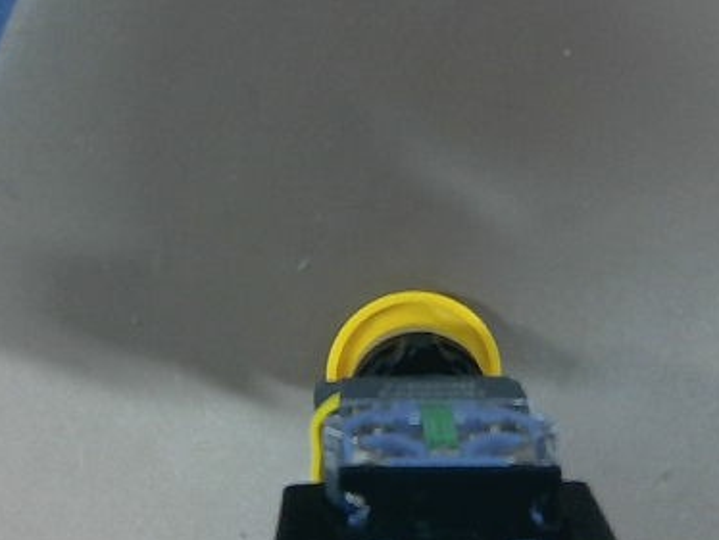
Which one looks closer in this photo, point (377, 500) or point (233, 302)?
point (377, 500)

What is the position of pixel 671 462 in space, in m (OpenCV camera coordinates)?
(0.075, 0.046, 0.216)

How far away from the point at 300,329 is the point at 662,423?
8.9cm

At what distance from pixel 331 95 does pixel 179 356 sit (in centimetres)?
6.9

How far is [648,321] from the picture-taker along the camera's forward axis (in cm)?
20.7

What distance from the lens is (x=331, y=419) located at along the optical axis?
149 millimetres

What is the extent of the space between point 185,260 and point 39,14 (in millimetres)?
60

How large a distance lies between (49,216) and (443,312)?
0.089 meters

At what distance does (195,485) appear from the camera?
21.3cm

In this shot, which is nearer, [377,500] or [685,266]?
[377,500]

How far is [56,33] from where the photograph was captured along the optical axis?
18.5cm

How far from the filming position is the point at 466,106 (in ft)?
0.632

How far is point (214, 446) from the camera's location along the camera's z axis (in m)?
0.211

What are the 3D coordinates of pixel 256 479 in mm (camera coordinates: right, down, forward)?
(-24, 49, 213)

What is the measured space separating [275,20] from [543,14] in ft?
0.187

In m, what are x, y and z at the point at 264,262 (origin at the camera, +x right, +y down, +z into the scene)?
(-0.021, -0.002, 0.200)

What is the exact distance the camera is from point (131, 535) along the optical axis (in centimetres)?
21.6

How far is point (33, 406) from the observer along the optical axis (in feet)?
0.678

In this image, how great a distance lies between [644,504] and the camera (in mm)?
219

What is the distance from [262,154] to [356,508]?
3.44 inches

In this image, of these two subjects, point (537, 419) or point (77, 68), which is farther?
point (77, 68)
